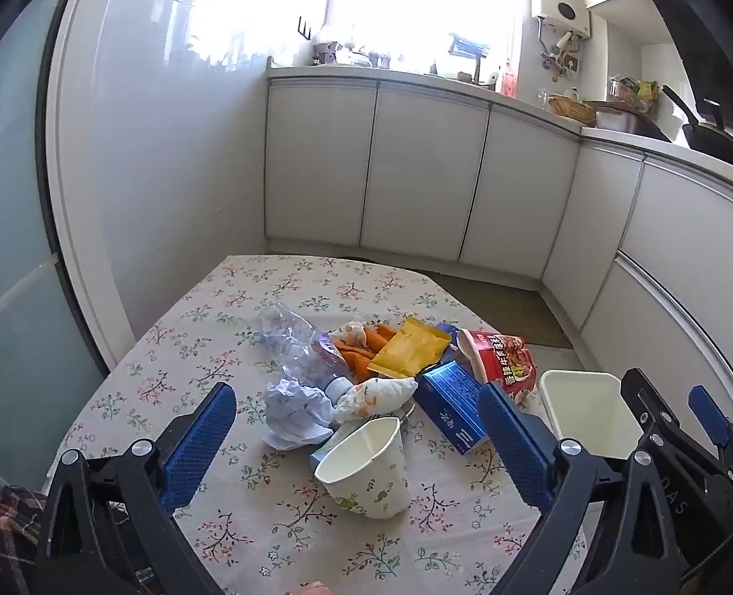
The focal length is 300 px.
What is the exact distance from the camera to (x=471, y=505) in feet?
0.765

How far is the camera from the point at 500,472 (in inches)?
10.46

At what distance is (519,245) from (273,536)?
120.7cm

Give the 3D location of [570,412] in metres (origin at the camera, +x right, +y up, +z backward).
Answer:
(0.389, -0.215, -0.438)

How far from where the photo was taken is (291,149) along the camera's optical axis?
3.193 ft

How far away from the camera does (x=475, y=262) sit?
1151mm

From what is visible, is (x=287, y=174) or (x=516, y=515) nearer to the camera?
(x=516, y=515)

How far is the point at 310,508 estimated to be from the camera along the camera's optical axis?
0.726 feet

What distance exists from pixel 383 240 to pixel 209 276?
730mm

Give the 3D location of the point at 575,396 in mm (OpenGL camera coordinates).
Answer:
(378, -174, -419)

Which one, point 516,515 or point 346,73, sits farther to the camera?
point 346,73

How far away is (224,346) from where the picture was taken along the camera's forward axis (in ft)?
1.268

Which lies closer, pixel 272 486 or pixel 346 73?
pixel 272 486

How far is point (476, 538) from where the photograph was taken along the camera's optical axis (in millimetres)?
200

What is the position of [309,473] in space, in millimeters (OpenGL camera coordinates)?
(-56, -173, -255)

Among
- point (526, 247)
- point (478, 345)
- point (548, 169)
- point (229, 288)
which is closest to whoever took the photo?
point (478, 345)

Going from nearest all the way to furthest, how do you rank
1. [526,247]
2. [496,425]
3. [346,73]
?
1. [496,425]
2. [346,73]
3. [526,247]

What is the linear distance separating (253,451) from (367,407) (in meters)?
0.129

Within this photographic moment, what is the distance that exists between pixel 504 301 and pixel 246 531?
45.00 inches

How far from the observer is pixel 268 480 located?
0.240 metres

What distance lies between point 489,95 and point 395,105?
0.335 m

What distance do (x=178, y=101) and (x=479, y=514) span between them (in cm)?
87.3

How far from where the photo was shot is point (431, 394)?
327mm
